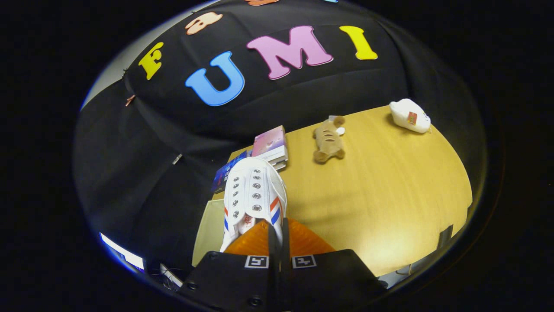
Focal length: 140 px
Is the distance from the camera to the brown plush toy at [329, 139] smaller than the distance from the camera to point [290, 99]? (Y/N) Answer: Y
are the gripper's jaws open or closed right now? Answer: they look closed or nearly closed, with the orange fingers close together.
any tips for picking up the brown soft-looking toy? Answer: grip it gently around the middle
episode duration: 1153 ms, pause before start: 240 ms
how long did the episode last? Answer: 1153 ms
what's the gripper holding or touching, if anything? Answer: seems to be a white shoe
